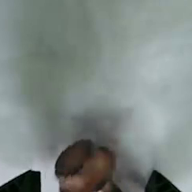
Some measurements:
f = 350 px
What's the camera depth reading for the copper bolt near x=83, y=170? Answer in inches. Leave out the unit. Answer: 4.6
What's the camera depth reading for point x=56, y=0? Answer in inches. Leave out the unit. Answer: 4.3
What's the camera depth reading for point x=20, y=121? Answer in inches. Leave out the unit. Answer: 4.9
